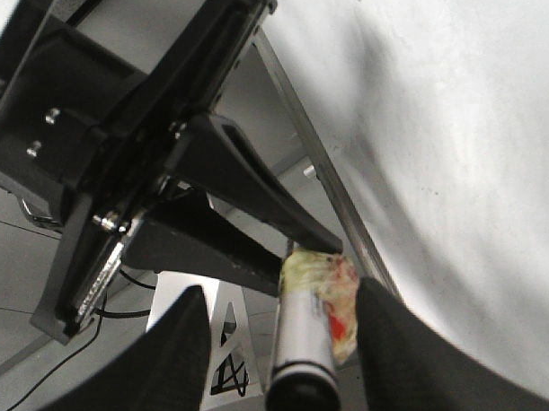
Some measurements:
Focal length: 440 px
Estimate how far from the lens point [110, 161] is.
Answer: about 0.145 metres
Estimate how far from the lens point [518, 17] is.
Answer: about 0.135 metres
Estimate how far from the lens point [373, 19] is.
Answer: about 0.218 metres
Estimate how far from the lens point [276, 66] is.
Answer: about 0.378 metres
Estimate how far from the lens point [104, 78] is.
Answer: about 0.142 metres
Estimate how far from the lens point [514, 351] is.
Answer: about 0.167 metres
